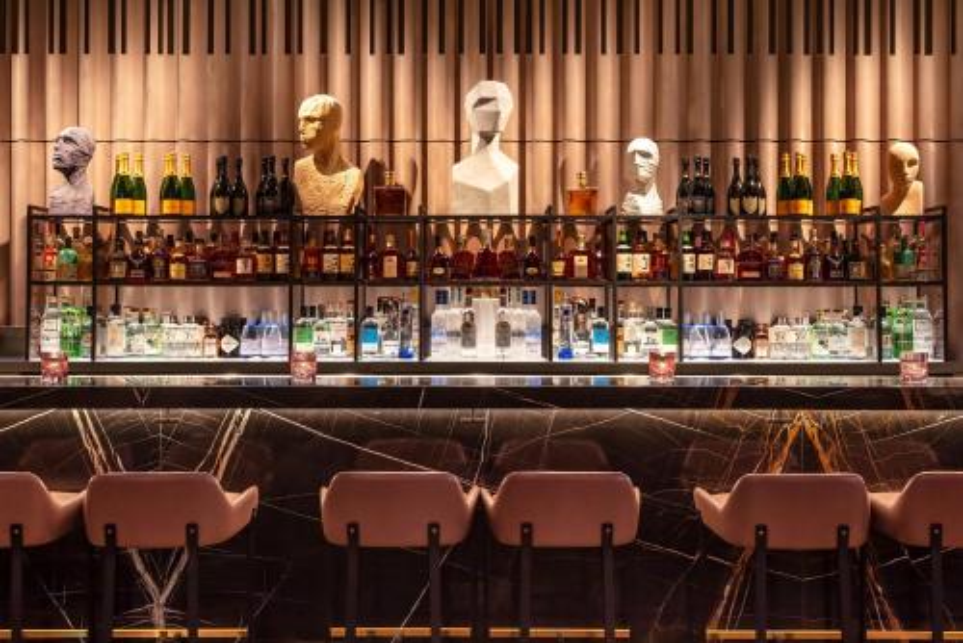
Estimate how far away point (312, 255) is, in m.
5.906
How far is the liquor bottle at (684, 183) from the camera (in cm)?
618.0
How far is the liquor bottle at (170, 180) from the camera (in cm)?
607.4
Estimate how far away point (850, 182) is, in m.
6.068
